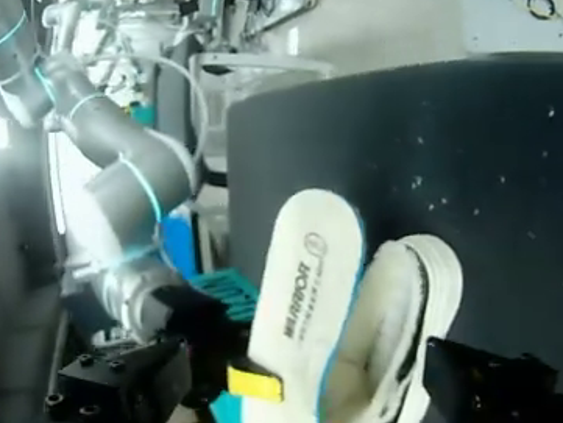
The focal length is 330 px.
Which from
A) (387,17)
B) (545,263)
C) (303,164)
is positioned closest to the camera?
(545,263)

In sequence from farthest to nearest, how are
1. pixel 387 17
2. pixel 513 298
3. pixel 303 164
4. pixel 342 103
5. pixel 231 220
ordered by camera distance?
pixel 387 17, pixel 231 220, pixel 303 164, pixel 342 103, pixel 513 298

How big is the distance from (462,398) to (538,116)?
0.650 feet

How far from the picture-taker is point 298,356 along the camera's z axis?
18.9 cm

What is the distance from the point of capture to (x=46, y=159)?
14.201 feet

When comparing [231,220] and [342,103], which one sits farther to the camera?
[231,220]

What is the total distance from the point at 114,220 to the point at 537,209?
1.332 feet

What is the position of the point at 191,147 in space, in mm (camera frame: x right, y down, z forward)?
(-368, -261, 1290)

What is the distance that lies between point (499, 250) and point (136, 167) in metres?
0.39

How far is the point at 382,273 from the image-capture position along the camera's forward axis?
273 millimetres

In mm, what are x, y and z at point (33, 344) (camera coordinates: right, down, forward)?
(-3503, 1756, 3345)

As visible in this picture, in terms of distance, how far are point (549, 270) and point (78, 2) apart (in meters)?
1.61

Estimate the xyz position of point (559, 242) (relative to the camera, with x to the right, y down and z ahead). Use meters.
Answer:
(0.187, 0.018, 0.164)

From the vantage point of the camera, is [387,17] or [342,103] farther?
[387,17]

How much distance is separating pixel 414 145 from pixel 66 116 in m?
0.52

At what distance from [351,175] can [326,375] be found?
24.4 cm

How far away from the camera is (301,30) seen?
68.63 inches

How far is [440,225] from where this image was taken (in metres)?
0.26

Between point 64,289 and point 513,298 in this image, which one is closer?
point 513,298

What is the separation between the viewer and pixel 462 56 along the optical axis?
2.911 ft

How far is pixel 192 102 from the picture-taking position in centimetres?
124.5

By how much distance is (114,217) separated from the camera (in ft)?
1.14

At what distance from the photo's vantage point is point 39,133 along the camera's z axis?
414.8 centimetres
